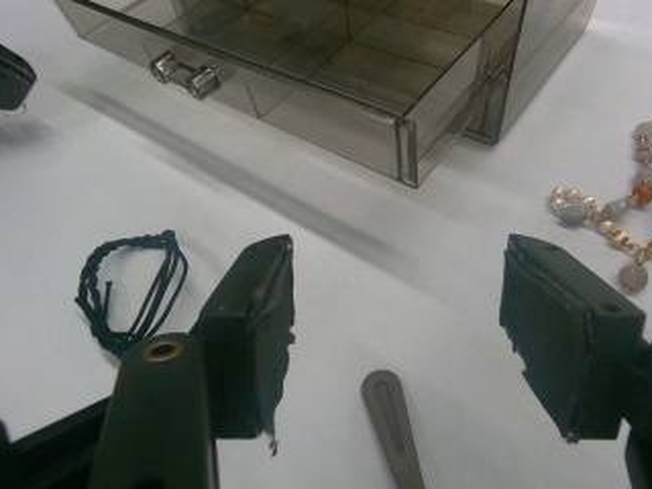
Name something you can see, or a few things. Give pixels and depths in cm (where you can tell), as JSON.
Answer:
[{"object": "black bracelet", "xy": [127, 292]}, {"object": "grey metal clip", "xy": [394, 428], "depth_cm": 13.7}]

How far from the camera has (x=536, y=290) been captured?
0.079m

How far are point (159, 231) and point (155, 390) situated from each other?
15.5 cm

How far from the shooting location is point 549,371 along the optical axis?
76 mm

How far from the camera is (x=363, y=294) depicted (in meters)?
0.171

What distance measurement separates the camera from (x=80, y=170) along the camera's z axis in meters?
0.241

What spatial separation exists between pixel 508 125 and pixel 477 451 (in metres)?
0.149

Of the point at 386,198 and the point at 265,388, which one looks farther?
the point at 386,198

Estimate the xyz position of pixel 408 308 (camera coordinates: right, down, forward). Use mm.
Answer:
(31, 24, 165)

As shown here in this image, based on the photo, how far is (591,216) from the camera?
17.3 centimetres

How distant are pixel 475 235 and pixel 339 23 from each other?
0.444 ft

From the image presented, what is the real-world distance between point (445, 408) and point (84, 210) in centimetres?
18.7

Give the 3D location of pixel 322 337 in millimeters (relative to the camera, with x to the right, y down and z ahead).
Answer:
(-1, 34, 163)

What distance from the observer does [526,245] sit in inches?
3.46

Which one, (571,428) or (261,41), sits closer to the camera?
(571,428)

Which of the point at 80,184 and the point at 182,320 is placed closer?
the point at 182,320

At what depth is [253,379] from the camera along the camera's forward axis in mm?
74

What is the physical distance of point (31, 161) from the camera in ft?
0.822
